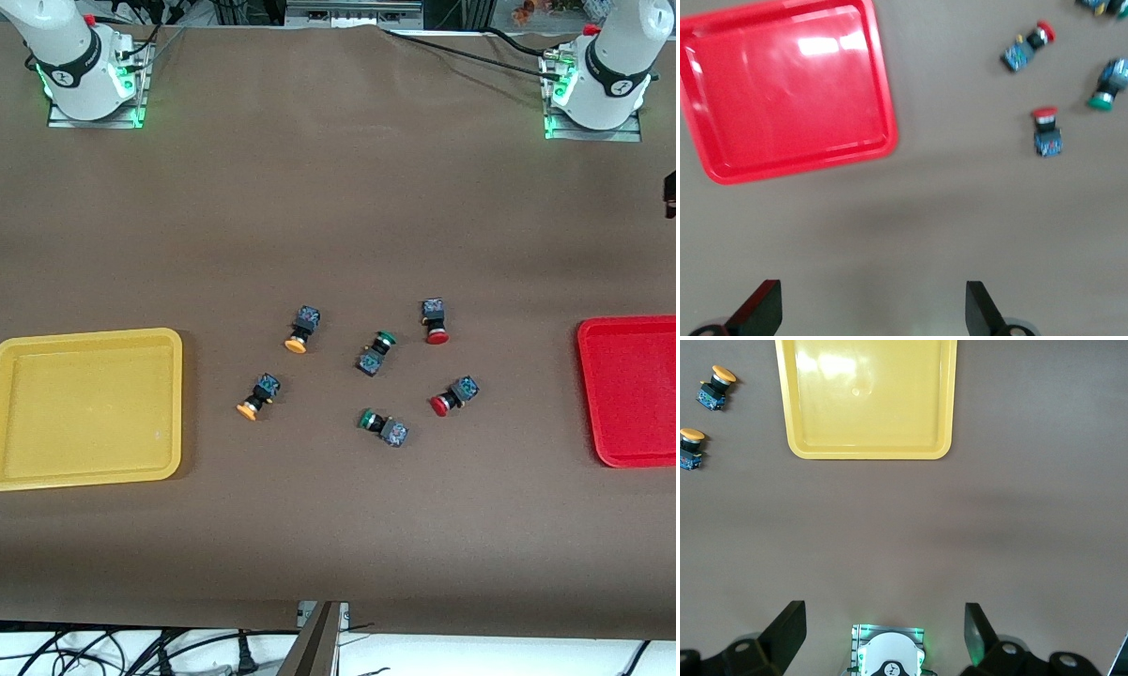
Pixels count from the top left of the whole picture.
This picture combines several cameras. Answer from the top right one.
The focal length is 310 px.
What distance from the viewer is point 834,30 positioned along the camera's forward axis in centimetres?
49.3

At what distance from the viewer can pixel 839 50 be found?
0.501 m

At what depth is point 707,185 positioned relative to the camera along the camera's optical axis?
55.1 centimetres

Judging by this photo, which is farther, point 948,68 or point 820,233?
point 820,233

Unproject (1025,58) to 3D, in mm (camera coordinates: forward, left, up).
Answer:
(487, -189, 169)

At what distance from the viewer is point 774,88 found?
0.511 metres

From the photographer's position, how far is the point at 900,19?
492 mm

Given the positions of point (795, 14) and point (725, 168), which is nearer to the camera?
point (795, 14)

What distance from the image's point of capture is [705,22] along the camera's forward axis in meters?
0.455

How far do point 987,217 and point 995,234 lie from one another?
0.037 meters

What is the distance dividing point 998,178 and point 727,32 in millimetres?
513

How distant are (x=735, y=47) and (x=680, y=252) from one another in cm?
40.1

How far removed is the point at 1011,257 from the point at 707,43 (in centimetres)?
65.3

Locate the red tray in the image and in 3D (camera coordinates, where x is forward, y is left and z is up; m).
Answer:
(778,85), at (0.510, 0.208, 0.138)

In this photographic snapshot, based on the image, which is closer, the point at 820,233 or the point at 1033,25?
the point at 1033,25

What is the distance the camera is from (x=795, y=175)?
21.67 inches

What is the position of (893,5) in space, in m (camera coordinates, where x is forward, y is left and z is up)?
(0.487, 0.017, 0.254)

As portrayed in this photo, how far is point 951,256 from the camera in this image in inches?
23.63
